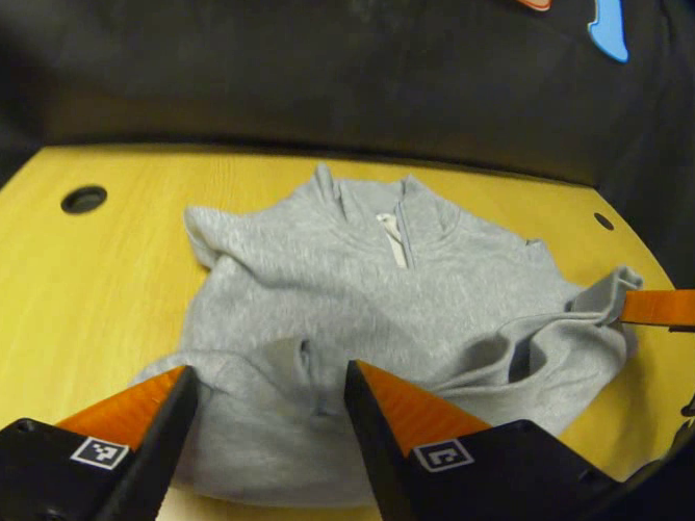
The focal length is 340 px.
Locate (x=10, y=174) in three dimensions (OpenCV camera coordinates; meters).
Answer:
(-0.457, -0.128, 0.266)

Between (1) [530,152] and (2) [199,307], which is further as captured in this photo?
(1) [530,152]

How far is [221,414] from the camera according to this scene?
0.485 ft

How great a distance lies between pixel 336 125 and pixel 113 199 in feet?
0.905

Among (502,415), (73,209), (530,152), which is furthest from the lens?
(530,152)

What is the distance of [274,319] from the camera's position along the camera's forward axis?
0.206m

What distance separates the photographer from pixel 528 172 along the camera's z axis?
20.43 inches

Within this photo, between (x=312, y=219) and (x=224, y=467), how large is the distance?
236 mm

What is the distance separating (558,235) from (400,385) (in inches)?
16.81

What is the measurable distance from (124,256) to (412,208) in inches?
11.05

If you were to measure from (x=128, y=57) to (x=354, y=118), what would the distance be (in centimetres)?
28.0

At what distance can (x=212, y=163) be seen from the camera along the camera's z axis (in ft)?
1.131

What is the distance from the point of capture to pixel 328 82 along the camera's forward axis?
0.328 metres

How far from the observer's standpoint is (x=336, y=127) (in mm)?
381

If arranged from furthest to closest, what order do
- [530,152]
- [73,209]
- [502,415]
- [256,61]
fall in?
[530,152]
[256,61]
[73,209]
[502,415]

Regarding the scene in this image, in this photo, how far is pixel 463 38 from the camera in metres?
0.305

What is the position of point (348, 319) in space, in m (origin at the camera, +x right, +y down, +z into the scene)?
(0.001, 0.045, 0.221)

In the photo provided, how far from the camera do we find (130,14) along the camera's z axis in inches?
7.50

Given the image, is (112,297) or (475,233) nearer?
(112,297)

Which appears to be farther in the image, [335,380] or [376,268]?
[376,268]

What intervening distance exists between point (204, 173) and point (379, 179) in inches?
8.28

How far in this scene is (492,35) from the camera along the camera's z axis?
11.99 inches

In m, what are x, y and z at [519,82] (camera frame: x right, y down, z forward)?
(0.267, -0.273, 0.369)
